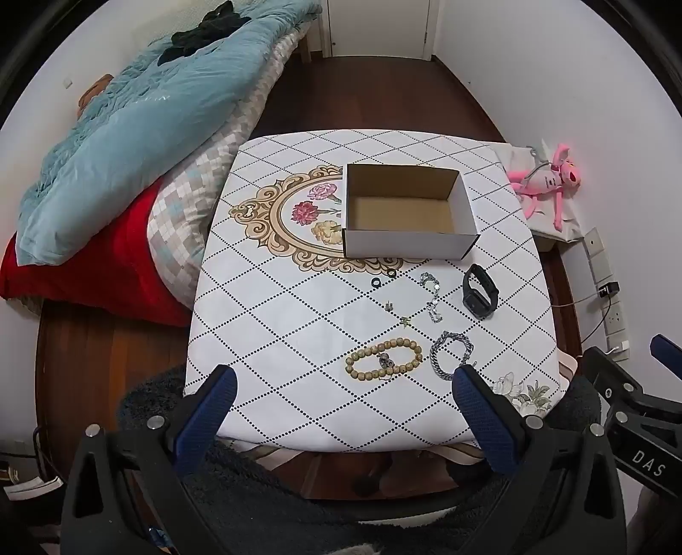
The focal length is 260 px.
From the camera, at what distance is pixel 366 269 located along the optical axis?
1.205 feet

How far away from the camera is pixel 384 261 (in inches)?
14.59

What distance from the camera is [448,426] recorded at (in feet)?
0.938

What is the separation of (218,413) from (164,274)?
439 mm

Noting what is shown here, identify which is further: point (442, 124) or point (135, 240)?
point (442, 124)

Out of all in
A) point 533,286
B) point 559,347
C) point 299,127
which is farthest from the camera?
point 299,127

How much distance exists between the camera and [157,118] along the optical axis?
334 mm

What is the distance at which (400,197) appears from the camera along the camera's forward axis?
409mm

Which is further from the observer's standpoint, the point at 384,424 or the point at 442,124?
the point at 442,124

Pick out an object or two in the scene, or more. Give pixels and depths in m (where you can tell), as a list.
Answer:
- thick silver chain bracelet [452,354]
- wooden bead bracelet [384,359]
- pink plush toy [550,179]: 0.640 m
- thin silver chain [434,301]
- blue quilt [128,128]
- black smart band [480,291]

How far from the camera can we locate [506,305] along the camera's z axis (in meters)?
0.340

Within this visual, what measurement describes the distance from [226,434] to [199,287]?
22.2 cm

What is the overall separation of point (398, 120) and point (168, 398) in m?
1.478

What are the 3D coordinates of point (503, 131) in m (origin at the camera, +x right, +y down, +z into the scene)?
(0.838, -0.827, 0.993)

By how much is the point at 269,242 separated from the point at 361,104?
1.313 meters

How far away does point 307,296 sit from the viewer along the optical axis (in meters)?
0.355

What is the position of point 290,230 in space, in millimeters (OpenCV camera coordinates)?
(-82, -93, 396)

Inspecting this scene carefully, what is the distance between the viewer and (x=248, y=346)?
0.332 meters
